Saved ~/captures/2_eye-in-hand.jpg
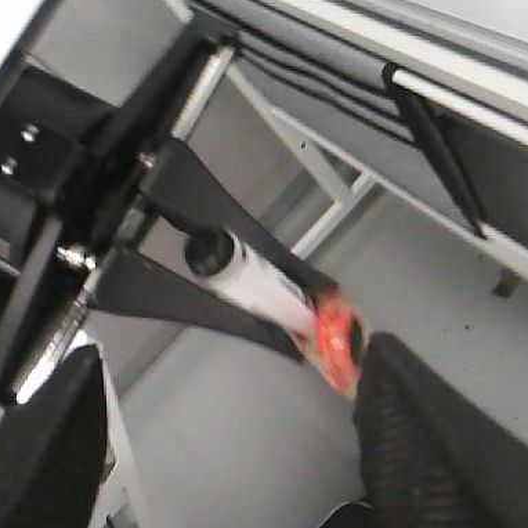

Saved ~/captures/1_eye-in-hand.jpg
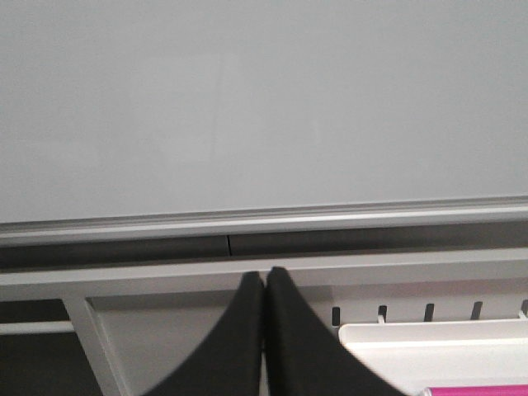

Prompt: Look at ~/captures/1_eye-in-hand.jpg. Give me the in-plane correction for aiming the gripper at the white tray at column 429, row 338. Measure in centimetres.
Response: right: 14.8 centimetres, then down: 18.4 centimetres

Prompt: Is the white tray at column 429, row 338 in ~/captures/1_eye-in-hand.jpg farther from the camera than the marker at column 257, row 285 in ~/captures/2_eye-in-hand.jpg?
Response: yes

